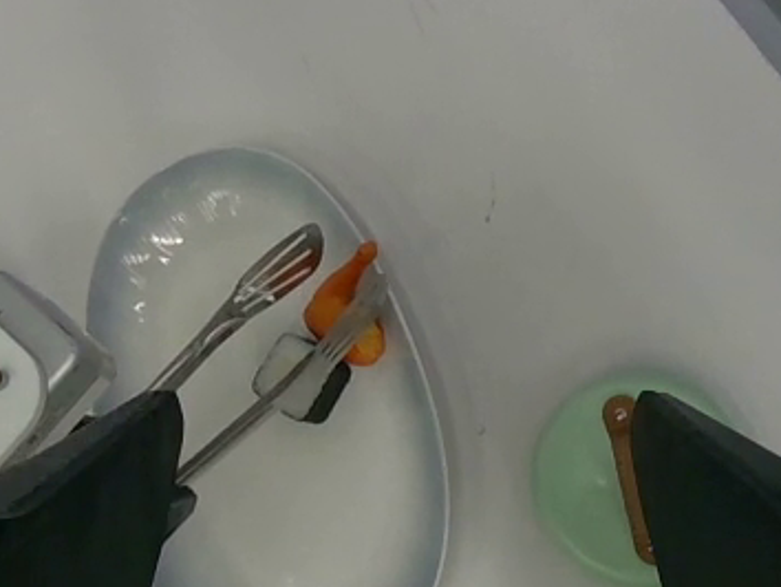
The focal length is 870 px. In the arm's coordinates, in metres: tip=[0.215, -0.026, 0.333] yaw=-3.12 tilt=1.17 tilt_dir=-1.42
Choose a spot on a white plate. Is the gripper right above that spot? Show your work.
White plate: pixel (298, 577)
Spot straight below the gripper: (589, 498)
Gap right in the picture: about -0.161 m
Gap up in the picture: about -0.039 m
Picture right, in the arm's axes = (cos(yaw), sin(yaw)) = (cos(-3.12), sin(-3.12)) = (-1.000, -0.022)
Picture up, in the arm's axes = (-sin(yaw), cos(yaw)) = (0.022, -1.000)
Move = gap right * picture right + gap up * picture up = -0.161 * (-1.000, -0.022) + (-0.039) * (0.022, -1.000) = (0.160, 0.043) m
New position = tip + move = (0.215, -0.026) + (0.160, 0.043) = (0.375, 0.017) m
Distance to move = sqrt(0.160^2 + 0.043^2) = 0.166 m
Lined up (within 0.02 m)? 0.166 >= 0.02, so no
